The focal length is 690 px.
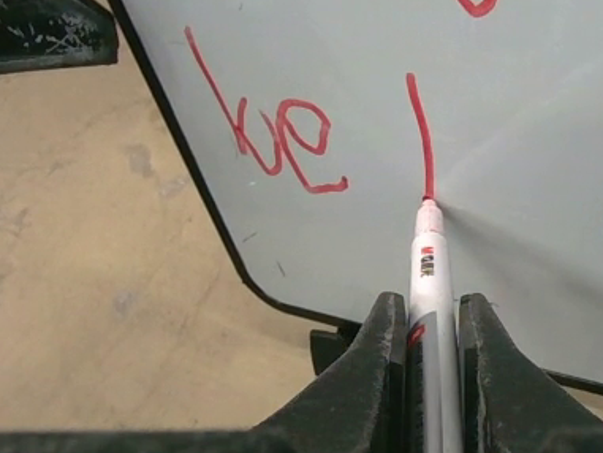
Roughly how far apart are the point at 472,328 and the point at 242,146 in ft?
0.466

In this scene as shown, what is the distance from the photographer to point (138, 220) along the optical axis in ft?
1.362

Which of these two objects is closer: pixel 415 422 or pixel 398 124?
pixel 415 422

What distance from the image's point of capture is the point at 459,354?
0.118 metres

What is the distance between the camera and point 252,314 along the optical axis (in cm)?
33.9

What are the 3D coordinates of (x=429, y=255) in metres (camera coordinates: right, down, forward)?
(0.032, 0.007, 0.166)

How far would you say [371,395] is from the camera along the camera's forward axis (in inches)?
3.50

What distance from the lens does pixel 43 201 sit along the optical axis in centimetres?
47.0

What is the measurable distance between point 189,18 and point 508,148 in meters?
0.106

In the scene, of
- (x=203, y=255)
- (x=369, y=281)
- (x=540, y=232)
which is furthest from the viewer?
(x=203, y=255)

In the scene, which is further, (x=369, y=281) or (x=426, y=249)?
(x=369, y=281)

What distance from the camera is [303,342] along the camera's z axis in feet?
1.034

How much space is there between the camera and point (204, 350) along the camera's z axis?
0.344 m

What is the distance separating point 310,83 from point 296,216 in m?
0.059

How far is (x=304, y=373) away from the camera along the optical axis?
307mm

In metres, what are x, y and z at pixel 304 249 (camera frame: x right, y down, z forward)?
(0.002, 0.009, 0.262)

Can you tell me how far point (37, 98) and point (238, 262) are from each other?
30.6cm

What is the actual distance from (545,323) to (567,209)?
50 mm

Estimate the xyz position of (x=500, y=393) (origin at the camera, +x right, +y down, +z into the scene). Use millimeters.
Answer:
(25, 21, 84)

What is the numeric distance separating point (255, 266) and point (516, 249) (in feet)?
0.400

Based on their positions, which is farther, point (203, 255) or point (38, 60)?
point (203, 255)

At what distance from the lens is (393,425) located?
0.096m

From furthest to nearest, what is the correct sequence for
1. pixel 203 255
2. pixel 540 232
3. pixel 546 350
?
pixel 203 255, pixel 546 350, pixel 540 232
